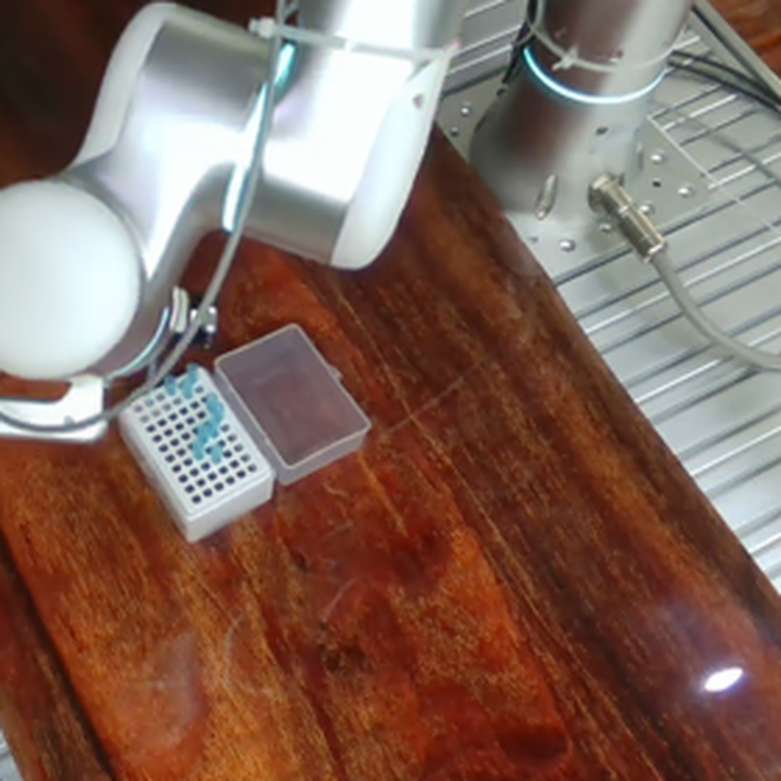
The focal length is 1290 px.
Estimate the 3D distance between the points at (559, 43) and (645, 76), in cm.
7.9
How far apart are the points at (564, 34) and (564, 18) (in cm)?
1.5
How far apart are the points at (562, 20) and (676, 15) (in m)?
0.088
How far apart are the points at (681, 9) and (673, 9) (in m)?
0.013
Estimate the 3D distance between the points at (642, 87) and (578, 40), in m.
0.082
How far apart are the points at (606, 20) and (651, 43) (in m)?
0.047
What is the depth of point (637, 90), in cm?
107.6
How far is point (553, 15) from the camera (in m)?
1.040
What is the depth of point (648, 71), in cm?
105.8
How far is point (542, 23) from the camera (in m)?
1.061
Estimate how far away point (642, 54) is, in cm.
103.4
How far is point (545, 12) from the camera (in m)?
1.051
